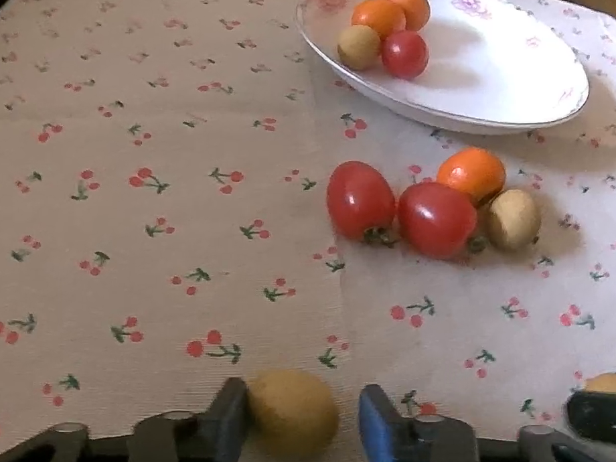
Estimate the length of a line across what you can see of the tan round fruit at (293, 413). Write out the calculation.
True size ≈ 2.7 cm
Endpoints: (293, 369), (293, 456)
Apparent size = 456 - 369 = 87 px
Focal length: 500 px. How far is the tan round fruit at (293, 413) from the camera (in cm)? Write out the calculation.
Distance = focal length × true size / apparent size = 500 × 2.7 / 87 = 15.5 cm
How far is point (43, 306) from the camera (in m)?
0.181
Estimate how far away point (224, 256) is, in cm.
20.5
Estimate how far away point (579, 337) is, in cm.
20.3
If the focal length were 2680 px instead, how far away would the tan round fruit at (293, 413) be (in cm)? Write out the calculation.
Distance = focal length × true size / apparent size = 2680 × 2.7 / 87 = 83.2 cm
